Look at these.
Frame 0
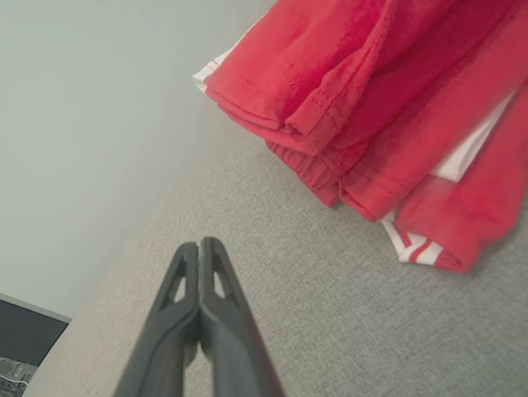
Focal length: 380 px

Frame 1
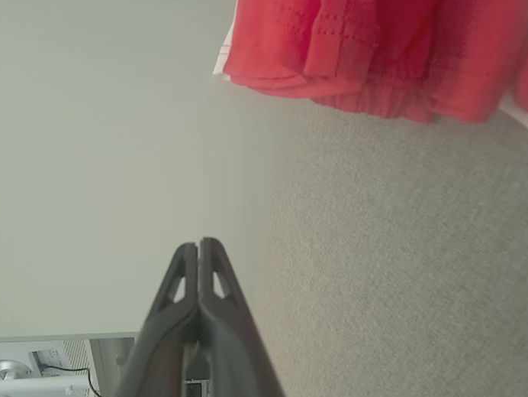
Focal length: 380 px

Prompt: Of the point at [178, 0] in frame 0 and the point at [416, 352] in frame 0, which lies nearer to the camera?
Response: the point at [416, 352] in frame 0

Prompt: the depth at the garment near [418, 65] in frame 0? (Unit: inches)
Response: 7.3 inches

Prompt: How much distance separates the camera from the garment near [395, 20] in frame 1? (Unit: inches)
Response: 5.7 inches

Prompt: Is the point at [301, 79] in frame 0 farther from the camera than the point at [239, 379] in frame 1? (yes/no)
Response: yes

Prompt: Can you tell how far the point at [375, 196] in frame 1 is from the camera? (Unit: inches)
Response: 9.1 inches

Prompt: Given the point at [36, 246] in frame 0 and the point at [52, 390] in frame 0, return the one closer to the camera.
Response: the point at [52, 390] in frame 0

